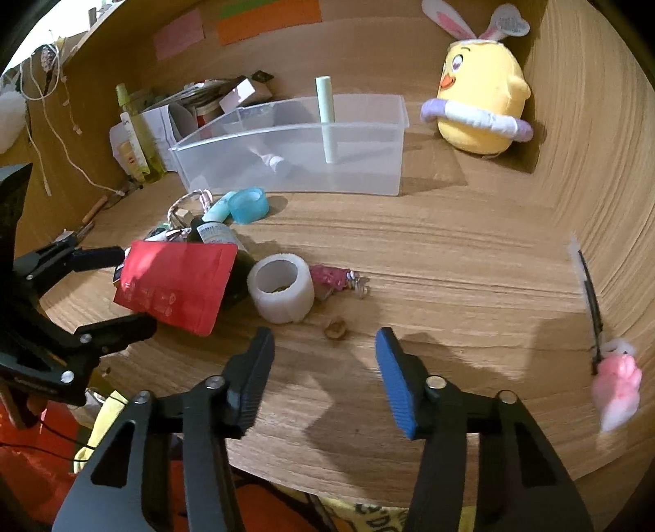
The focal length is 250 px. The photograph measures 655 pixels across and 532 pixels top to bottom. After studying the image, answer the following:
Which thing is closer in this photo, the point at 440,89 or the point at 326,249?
the point at 326,249

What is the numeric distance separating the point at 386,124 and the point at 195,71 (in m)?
0.48

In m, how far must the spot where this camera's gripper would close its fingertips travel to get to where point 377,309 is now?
0.04

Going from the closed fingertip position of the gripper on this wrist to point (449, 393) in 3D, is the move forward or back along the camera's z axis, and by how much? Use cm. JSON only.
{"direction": "back", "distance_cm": 6.4}

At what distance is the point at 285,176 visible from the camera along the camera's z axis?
241 mm

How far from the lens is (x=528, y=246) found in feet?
0.54

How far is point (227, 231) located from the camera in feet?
0.54

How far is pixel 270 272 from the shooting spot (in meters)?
0.16

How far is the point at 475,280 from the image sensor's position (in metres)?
0.15

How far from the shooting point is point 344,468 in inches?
3.61

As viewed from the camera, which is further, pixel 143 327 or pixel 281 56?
pixel 281 56

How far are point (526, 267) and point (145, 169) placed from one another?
57.1 cm

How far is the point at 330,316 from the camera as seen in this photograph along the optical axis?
0.497ft

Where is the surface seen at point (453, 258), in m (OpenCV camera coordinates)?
(0.095, -0.010, 0.168)

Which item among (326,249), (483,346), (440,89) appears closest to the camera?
(483,346)

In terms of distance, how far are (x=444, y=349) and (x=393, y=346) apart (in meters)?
0.05

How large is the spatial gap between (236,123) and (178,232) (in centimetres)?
24.6

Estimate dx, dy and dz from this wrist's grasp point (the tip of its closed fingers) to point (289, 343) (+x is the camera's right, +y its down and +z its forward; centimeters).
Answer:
(-2.1, 0.5, 1.3)

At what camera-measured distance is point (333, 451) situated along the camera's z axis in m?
0.10

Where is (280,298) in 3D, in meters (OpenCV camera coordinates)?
(-0.023, 0.015, 0.136)

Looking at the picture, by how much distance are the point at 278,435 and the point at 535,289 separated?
19.2cm

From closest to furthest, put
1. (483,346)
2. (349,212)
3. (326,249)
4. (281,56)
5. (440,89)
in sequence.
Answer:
(483,346), (326,249), (349,212), (440,89), (281,56)

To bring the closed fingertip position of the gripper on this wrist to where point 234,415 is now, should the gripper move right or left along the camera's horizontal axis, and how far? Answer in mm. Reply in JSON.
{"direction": "left", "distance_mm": 27}

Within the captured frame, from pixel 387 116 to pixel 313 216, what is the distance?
20.2cm

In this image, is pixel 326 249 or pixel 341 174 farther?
pixel 341 174

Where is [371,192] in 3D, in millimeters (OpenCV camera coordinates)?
(46, -76, 232)

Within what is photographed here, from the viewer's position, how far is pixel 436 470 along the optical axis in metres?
0.04
